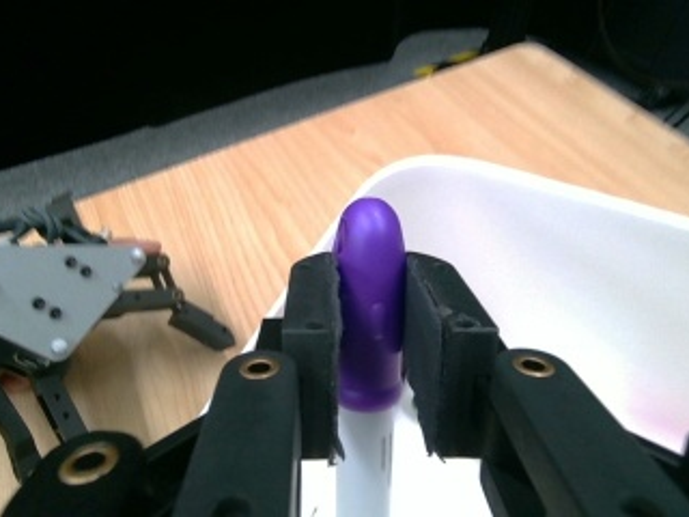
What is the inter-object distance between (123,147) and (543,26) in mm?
1337

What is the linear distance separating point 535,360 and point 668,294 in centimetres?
15.4

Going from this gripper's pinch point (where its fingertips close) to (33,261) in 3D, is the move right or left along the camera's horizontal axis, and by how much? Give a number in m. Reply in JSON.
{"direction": "left", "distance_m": 0.128}

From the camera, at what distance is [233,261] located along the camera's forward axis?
0.348 meters

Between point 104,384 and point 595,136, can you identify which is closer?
point 104,384

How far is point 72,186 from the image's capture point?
4.197 feet

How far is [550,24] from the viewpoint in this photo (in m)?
1.451

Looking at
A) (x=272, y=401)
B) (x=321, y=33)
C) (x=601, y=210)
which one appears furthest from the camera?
(x=321, y=33)

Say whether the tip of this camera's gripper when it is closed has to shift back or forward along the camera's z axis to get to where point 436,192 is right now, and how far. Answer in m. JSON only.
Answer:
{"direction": "forward", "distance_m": 0.087}

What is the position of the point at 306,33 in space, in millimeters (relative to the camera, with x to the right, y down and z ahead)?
(-118, -700, 1448)

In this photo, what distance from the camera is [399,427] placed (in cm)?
25.8

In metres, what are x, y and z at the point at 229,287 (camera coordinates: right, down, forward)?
(-0.083, 0.021, 0.334)

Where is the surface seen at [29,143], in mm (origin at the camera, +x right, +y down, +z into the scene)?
(-895, -327, 1292)

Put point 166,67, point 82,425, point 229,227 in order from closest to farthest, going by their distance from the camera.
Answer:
point 82,425 → point 229,227 → point 166,67

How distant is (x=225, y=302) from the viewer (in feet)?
1.072

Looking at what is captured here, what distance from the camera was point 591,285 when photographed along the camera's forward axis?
0.206 metres

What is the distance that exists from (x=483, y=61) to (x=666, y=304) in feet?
1.238

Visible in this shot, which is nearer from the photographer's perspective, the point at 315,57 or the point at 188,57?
the point at 188,57

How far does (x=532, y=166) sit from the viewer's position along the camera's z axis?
39.9 centimetres

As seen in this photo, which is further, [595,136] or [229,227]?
[595,136]

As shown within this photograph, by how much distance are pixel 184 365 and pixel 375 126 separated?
0.270m

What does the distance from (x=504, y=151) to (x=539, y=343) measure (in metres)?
0.213

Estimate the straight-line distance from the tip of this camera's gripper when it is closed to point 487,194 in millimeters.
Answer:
102

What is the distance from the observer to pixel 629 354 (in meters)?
0.226

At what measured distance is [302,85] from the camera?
153.8 centimetres

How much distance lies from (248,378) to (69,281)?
0.514ft

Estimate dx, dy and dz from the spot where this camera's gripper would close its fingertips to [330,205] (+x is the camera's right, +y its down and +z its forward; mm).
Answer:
(-17, -49, 266)
